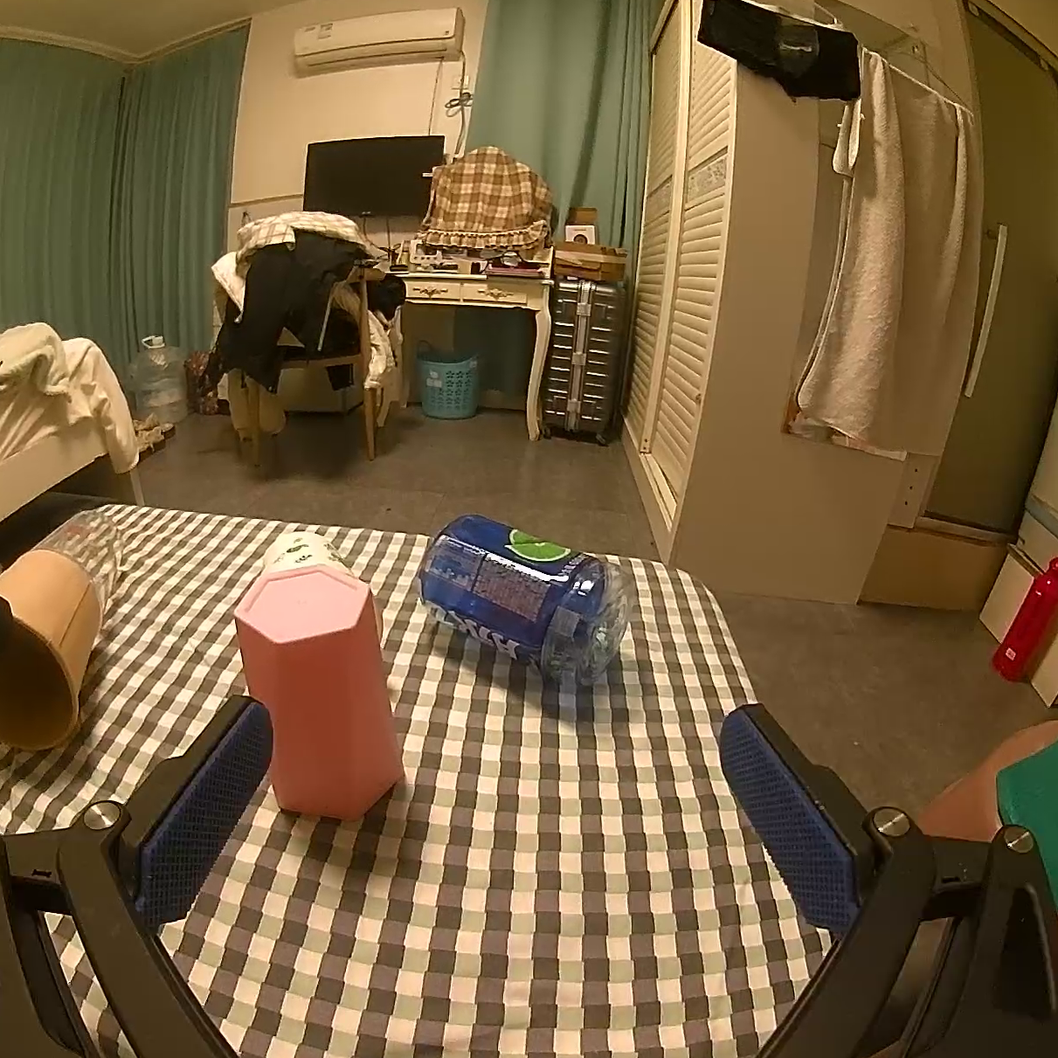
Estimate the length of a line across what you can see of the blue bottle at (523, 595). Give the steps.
Physical span ~ 6.3 cm
Edge pixels: (503, 650), (545, 540)
Span in the image = sqrt((545 - 503)**2 + (650 - 540)**2) = 118 px
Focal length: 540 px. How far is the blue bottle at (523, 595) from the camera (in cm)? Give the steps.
Distance = focal length * physical span / span in the image = 540 * 6.3 / 118 = 28.8 cm
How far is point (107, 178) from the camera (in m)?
2.114
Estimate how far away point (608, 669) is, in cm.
30.5
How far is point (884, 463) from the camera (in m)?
1.104
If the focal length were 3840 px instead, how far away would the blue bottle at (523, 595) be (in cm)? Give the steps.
Distance = focal length * physical span / span in the image = 3840 * 6.3 / 118 = 205.0 cm
